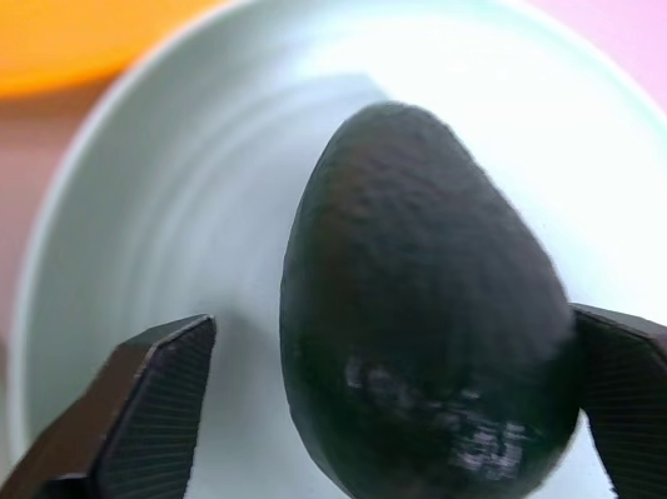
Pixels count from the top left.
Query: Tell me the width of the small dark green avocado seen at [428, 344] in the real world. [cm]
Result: ~5.5 cm.
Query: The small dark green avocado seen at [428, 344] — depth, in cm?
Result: ~7.3 cm.
